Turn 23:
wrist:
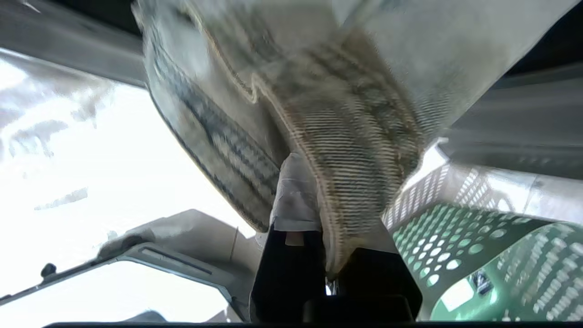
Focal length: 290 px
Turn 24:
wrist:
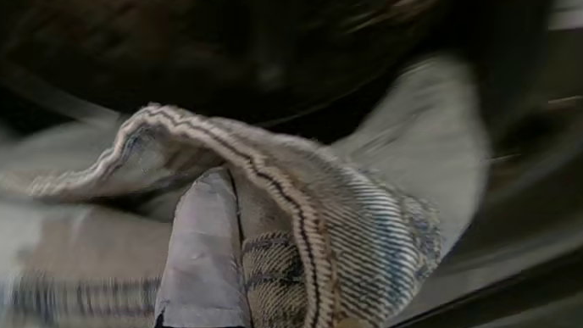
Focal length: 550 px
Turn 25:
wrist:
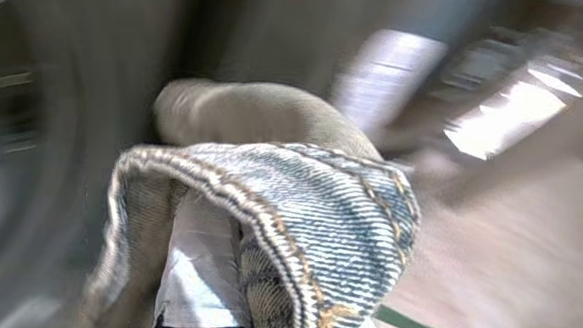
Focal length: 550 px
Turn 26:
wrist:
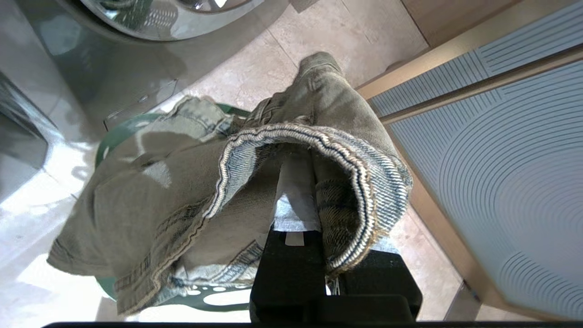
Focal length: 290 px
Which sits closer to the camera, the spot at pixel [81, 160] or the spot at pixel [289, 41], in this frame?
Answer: The spot at pixel [81, 160], by the look of it.
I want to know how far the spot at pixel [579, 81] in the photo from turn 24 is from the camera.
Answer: The camera is 30.8 centimetres from the spot at pixel [579, 81] in the photo from turn 24.
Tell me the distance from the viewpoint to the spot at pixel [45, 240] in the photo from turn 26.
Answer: It's 60.5 centimetres away.
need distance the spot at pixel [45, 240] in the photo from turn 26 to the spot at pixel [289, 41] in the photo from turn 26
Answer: Best guess: 88.4 centimetres.
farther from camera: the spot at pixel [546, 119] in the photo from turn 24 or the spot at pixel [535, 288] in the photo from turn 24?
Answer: The spot at pixel [535, 288] in the photo from turn 24, it's more distant.
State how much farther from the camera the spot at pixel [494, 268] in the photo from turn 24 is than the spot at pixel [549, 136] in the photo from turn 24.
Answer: by 12.2 centimetres
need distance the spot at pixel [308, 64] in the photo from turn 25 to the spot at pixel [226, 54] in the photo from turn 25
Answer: Estimated: 7.4 centimetres.
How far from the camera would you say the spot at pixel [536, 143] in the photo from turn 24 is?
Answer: The spot at pixel [536, 143] in the photo from turn 24 sits about 35.5 centimetres away.
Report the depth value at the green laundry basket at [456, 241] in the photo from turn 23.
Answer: It's 49.7 centimetres away.
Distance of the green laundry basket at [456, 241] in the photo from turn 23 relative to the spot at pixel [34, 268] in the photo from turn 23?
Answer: My estimate is 92.9 centimetres.
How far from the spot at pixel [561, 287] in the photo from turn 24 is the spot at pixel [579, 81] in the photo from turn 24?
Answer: ~22.3 centimetres
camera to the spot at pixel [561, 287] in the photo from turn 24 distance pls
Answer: Around 46.8 centimetres.
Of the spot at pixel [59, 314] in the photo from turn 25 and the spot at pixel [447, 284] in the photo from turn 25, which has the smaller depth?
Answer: Should be the spot at pixel [59, 314] in the photo from turn 25.
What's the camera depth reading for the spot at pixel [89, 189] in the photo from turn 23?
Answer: Maybe 69.5 centimetres.
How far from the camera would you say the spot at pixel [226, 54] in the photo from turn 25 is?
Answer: I'd estimate 38.1 centimetres.
